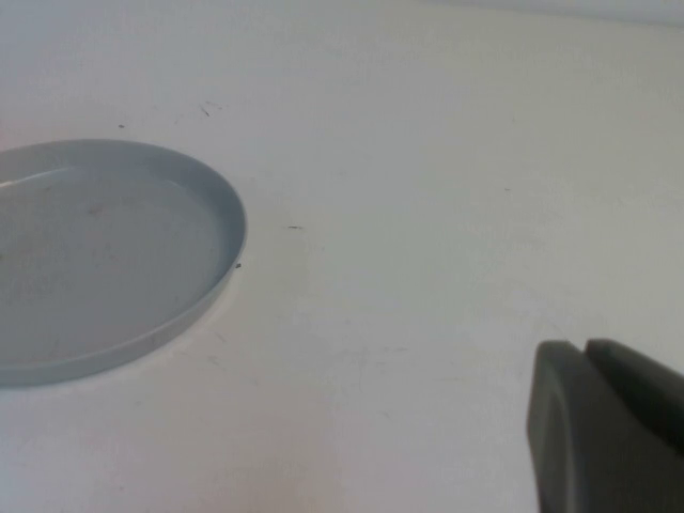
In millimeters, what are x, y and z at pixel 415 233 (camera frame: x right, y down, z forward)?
(48, -18, 377)

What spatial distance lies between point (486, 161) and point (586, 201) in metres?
0.071

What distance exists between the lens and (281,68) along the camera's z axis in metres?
0.531

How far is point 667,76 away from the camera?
1.956ft

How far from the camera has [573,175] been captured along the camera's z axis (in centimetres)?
44.1

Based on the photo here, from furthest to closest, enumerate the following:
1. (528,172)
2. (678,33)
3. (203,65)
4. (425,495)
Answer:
(678,33)
(203,65)
(528,172)
(425,495)

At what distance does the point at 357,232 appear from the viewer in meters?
0.373

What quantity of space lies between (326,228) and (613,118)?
0.284m

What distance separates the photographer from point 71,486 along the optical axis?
0.239 meters

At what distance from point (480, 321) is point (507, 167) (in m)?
0.159

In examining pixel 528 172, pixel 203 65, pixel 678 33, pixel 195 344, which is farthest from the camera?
pixel 678 33

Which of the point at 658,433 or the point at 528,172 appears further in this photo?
the point at 528,172

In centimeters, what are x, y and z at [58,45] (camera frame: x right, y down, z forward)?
(-22.1, -17.6, 52.2)

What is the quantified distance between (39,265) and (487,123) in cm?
33.0

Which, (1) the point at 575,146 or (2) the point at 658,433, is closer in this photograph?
(2) the point at 658,433

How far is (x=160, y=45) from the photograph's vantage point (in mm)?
542

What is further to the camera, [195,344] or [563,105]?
[563,105]

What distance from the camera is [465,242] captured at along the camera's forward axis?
1.228 ft

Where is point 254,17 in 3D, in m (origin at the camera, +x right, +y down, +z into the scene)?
(-0.074, -0.233, 0.611)

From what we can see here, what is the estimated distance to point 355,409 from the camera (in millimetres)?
277

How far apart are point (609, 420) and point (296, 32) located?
562mm

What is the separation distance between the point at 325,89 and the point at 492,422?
0.320m

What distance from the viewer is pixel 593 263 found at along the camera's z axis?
1.209ft
